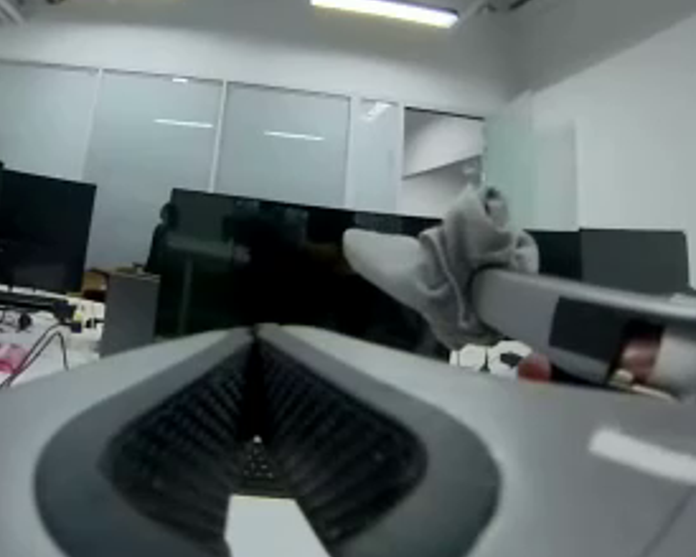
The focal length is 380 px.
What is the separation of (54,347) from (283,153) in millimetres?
2588

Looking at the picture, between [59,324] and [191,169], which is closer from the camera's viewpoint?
[59,324]

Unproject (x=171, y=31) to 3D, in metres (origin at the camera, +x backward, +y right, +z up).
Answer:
(-2.641, -1.504, 2.137)

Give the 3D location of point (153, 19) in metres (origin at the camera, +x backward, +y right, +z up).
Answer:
(-2.569, -1.678, 2.269)

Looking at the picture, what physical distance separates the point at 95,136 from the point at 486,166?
142.66 inches

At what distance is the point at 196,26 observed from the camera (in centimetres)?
269.8

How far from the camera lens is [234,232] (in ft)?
2.341

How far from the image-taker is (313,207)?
0.750 m

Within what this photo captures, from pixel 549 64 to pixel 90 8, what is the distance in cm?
442.3

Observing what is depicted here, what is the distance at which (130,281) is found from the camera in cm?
80.3

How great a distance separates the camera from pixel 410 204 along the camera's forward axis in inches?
140.20

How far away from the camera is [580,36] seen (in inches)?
109.38

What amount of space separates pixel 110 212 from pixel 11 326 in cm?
225.7

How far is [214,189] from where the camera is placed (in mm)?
2990

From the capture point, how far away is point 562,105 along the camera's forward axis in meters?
3.060

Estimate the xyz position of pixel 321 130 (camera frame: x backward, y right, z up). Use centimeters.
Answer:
(-317.4, -19.5, 125.6)

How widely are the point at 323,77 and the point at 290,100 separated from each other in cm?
38.2

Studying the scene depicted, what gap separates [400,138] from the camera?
3387 millimetres

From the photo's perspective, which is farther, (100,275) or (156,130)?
(156,130)

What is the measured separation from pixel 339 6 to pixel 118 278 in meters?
2.588

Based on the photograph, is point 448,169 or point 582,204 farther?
point 448,169
